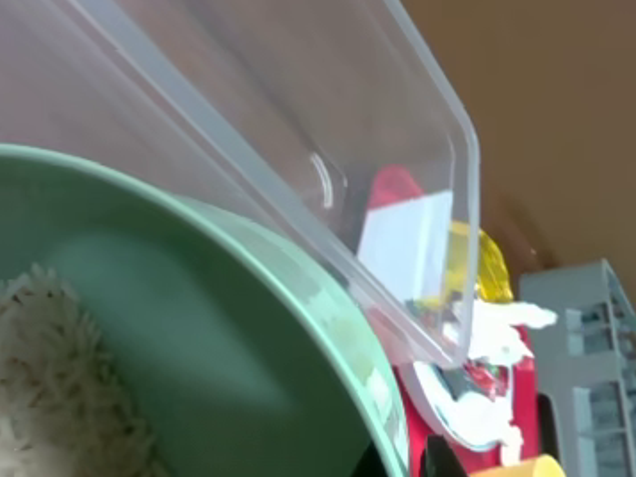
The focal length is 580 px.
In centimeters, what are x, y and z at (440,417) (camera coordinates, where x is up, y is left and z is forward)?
(-12.2, -8.4, 38.2)

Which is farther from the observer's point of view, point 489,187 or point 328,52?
point 489,187

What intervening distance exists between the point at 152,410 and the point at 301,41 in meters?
0.273

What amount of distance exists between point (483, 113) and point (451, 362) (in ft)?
1.419

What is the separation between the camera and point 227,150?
181 mm

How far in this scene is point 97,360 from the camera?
4.54 inches

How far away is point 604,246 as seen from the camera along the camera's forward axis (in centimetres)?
71.4

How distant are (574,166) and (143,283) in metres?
0.628

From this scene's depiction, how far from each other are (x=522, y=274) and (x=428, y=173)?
1.194 feet

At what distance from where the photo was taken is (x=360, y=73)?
0.351 m

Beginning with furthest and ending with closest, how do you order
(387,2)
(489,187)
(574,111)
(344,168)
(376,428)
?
(489,187), (574,111), (344,168), (387,2), (376,428)

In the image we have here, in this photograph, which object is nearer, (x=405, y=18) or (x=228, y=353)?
(x=228, y=353)

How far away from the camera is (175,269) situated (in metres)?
0.104

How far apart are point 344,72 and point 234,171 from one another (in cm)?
18.9

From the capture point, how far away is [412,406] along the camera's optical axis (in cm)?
38.9

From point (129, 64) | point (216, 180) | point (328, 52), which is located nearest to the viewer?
point (129, 64)

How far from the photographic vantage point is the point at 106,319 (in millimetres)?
114

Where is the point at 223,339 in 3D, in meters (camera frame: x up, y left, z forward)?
(-0.018, 0.016, 0.108)

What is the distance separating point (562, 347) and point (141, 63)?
1.770 feet

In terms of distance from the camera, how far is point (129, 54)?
6.39 inches

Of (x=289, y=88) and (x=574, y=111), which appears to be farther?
(x=574, y=111)

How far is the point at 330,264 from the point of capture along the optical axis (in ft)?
0.686

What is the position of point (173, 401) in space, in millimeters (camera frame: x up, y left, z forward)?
(-31, 27, 114)
